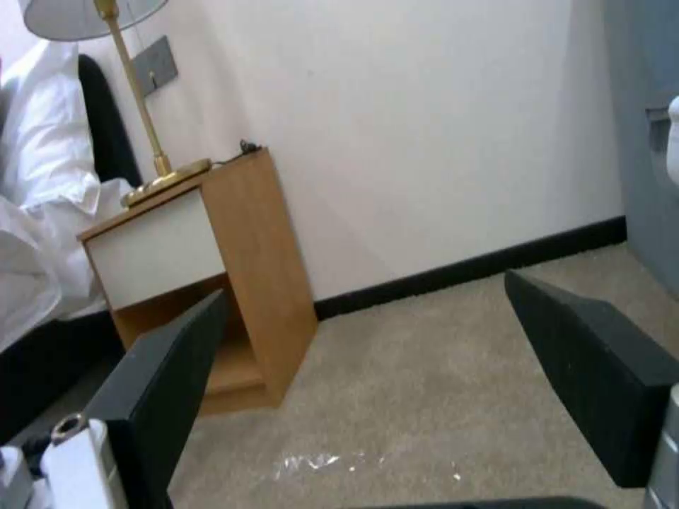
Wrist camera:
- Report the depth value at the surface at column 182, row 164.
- approximately 1100 millimeters
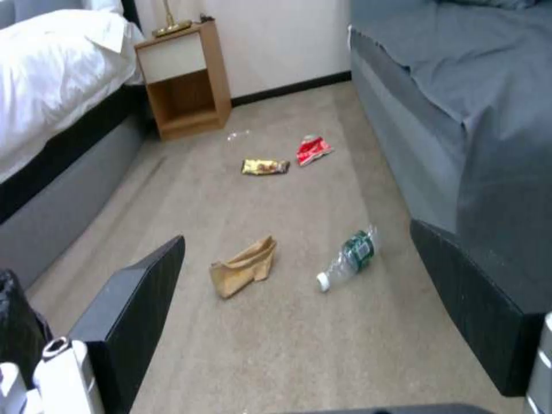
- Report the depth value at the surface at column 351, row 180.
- approximately 1006 millimeters
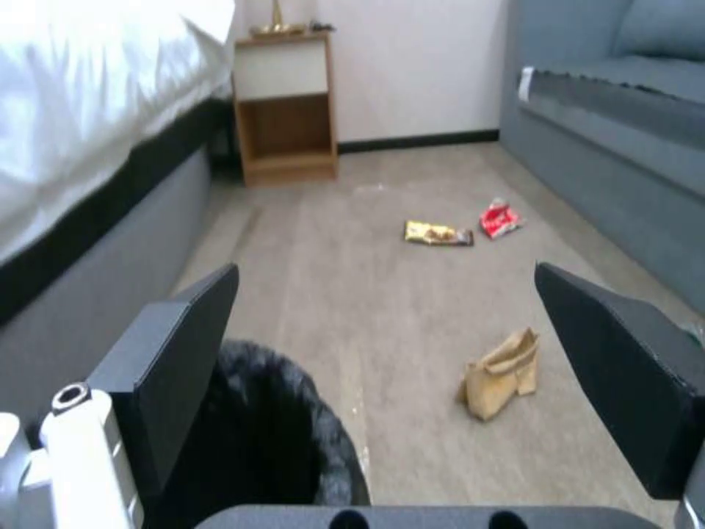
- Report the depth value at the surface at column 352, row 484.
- approximately 211 millimeters
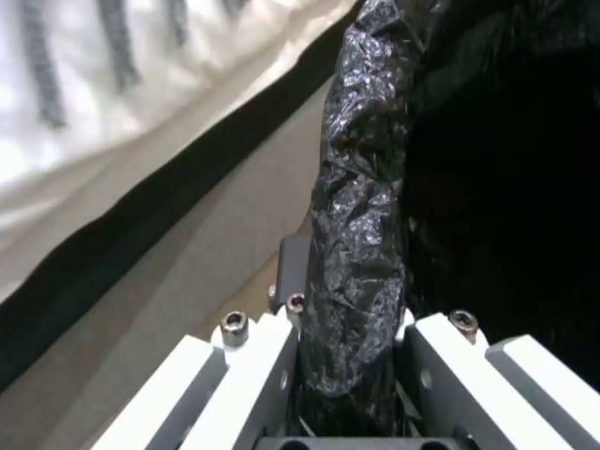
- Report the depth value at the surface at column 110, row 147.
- approximately 237 millimeters
